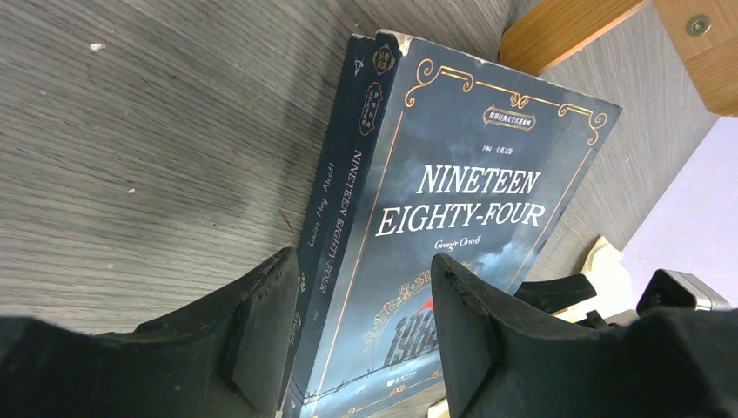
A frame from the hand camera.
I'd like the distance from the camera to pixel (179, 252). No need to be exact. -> 6 in
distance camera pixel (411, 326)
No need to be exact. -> 8 in
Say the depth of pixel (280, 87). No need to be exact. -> 6 in
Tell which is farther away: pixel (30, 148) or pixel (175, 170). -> pixel (175, 170)
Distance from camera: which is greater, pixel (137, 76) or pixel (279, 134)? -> pixel (279, 134)
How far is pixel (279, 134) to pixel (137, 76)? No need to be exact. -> 2 in
